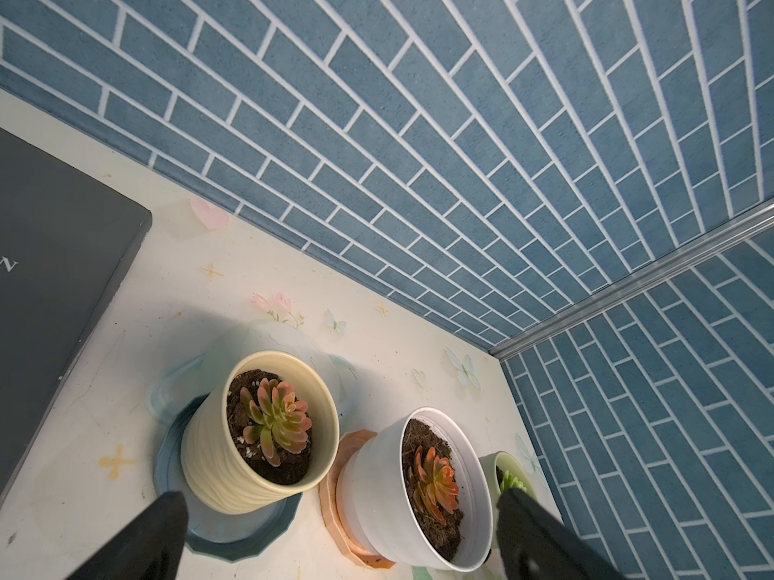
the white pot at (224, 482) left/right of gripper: left
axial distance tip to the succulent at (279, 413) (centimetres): 13.0
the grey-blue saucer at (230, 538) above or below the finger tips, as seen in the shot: below
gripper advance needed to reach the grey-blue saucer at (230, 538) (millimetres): 100
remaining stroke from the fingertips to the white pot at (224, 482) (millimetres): 91
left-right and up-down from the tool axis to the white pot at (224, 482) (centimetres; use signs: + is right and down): (-8.4, 12.0)
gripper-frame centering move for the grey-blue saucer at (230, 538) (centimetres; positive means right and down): (-9.5, 20.0)
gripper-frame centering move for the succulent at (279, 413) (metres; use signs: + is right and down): (-0.050, 0.098)
